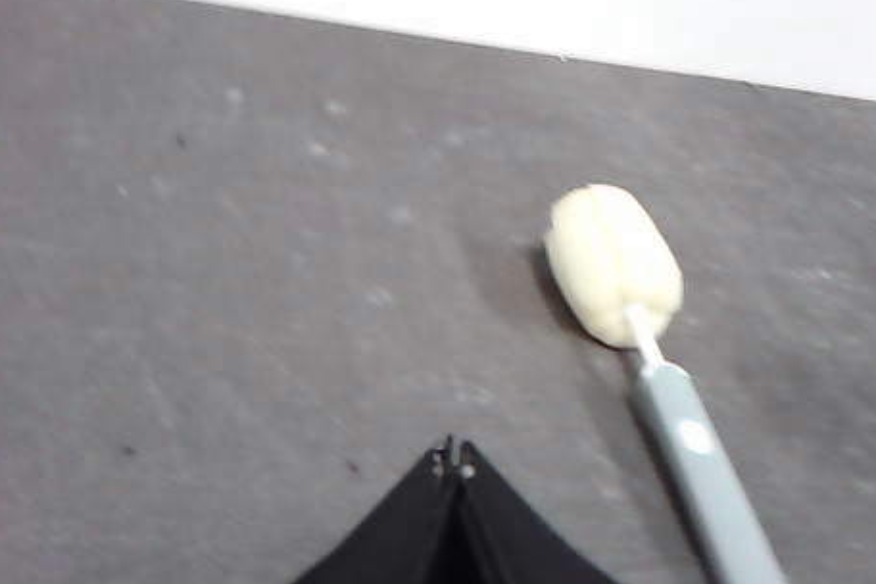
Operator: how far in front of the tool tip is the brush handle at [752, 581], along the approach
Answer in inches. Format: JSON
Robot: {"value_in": 4.4}
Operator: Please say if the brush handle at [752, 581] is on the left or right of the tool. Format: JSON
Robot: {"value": "right"}
